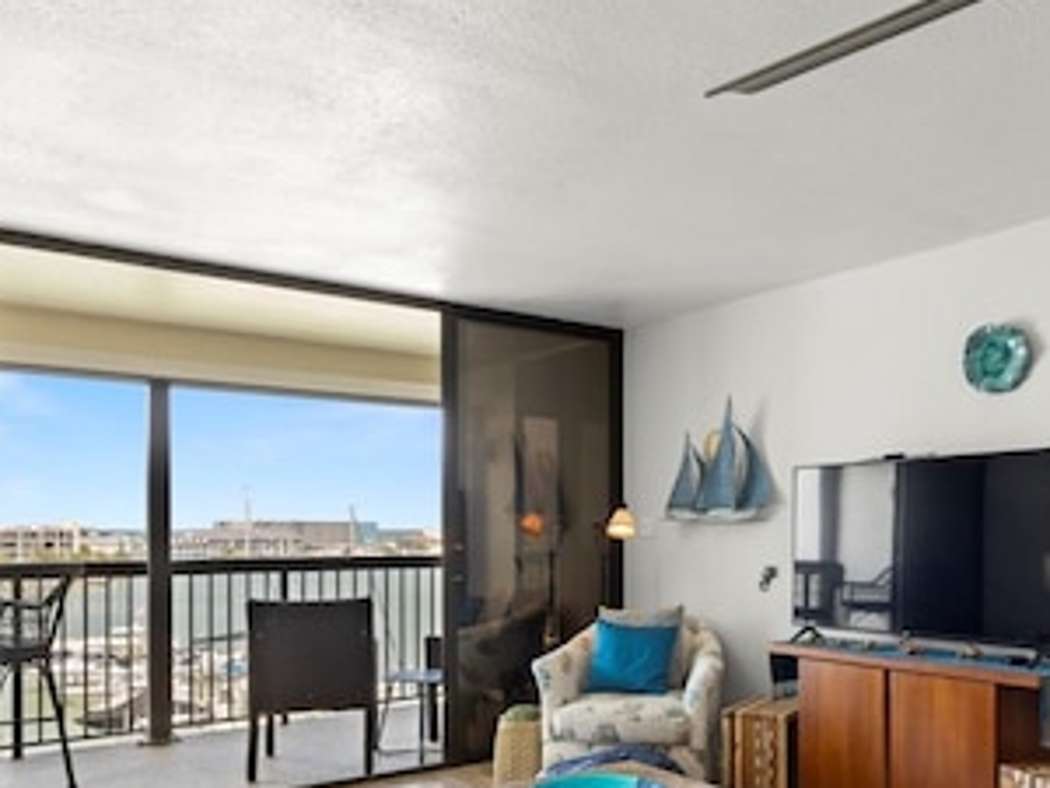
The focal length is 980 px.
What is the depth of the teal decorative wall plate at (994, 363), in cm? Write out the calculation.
Edges: (961, 358), (1035, 358)
Actual size ≈ 28.3 cm
Apparent size = 1035 - 961 = 74 px
Depth = focal length * actual size / apparent size = 980 * 28.3 / 74 = 374.8 cm
